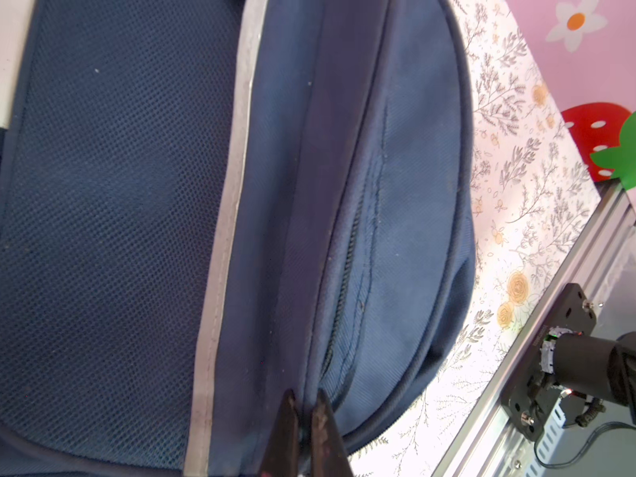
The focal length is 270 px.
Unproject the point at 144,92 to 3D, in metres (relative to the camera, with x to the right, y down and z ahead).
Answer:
(-0.079, -0.062, 0.120)

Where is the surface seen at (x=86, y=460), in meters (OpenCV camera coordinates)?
(-0.100, 0.089, 0.105)

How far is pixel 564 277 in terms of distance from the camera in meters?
0.383

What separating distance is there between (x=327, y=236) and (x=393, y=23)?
2.40 inches

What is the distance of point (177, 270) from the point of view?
0.122m

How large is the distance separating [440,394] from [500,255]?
176mm

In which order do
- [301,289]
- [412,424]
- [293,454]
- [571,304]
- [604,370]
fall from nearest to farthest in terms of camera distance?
[293,454], [301,289], [412,424], [604,370], [571,304]

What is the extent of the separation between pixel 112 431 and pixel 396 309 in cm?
13.3

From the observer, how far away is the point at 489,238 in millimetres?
336

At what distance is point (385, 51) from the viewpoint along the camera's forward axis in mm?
80

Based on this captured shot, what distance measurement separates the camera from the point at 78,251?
0.108 meters

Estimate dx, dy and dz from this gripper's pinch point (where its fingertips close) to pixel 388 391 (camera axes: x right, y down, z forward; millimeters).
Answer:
(38, 12, 32)

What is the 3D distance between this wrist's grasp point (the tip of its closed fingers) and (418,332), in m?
0.059

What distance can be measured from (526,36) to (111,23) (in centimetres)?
55.6

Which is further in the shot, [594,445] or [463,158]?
[594,445]

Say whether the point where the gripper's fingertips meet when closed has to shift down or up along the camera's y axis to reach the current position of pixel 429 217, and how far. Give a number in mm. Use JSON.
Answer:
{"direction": "up", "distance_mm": 62}

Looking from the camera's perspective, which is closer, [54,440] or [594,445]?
[54,440]

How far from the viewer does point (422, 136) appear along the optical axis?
0.110 m

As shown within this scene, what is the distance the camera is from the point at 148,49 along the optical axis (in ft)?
0.398

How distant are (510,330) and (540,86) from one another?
1.063 feet

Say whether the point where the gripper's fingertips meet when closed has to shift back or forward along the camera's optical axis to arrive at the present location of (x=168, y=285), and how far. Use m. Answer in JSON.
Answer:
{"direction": "forward", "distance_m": 0.029}

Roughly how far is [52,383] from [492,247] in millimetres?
403

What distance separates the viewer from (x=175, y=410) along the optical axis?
11.7cm

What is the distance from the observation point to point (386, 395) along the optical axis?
124 mm

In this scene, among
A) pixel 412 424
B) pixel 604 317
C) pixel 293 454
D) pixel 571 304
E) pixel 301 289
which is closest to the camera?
pixel 293 454

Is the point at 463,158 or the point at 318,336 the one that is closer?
the point at 318,336

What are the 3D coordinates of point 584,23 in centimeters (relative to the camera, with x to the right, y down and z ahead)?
(36.2, -27.3, 39.4)
